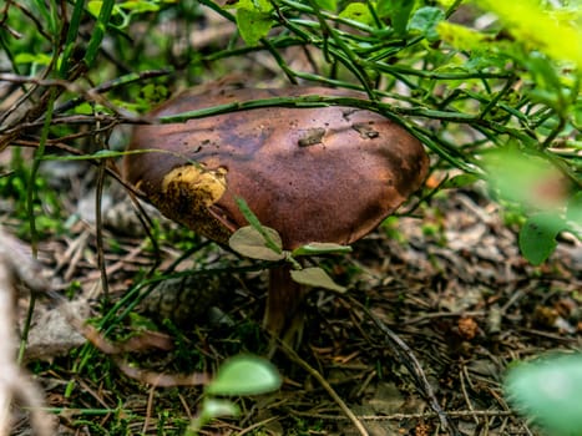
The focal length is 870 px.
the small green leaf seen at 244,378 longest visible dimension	0.016 meters
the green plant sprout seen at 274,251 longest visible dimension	0.037 meters
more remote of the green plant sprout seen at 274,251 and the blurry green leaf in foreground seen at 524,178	the green plant sprout
